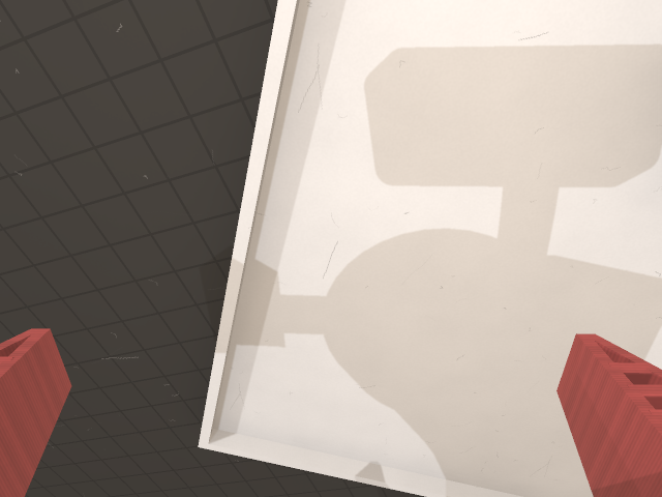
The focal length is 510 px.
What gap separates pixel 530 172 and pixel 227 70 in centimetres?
9.0

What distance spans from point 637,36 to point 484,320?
0.324 ft

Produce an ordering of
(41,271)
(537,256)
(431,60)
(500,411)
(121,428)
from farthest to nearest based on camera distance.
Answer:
1. (121,428)
2. (500,411)
3. (41,271)
4. (537,256)
5. (431,60)

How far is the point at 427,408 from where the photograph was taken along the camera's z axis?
21.5cm

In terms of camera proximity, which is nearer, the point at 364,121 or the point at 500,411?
the point at 364,121

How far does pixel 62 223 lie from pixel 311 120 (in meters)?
0.097

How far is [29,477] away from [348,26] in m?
0.118

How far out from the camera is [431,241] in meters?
0.165

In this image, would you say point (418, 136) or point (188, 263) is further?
point (188, 263)

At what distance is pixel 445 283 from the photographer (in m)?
0.175

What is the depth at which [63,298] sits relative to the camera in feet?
0.650

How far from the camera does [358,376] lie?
207 millimetres

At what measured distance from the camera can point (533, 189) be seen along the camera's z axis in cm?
15.2

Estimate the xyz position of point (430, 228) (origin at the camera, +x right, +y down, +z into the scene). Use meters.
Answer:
(0.032, -0.006, 0.162)

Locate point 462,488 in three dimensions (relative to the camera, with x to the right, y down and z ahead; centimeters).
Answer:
(6.3, 11.4, 24.4)

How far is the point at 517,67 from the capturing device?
0.132m

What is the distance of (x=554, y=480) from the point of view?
23.9 cm
